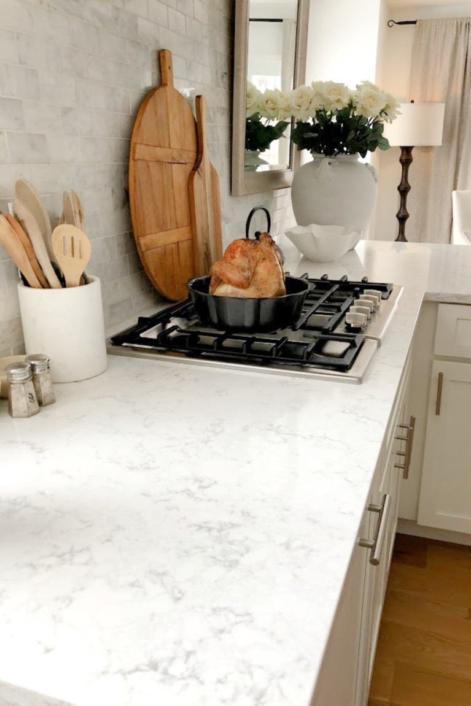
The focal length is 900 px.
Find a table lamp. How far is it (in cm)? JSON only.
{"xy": [411, 137], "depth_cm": 488.8}
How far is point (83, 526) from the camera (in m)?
1.486
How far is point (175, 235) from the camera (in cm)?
227.1
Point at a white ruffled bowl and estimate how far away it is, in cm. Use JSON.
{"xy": [322, 241], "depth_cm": 270.7}
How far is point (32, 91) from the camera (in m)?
1.857
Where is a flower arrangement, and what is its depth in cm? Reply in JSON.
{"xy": [339, 118], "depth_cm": 285.4}
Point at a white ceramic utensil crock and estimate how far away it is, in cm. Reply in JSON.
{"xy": [66, 329], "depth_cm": 180.5}
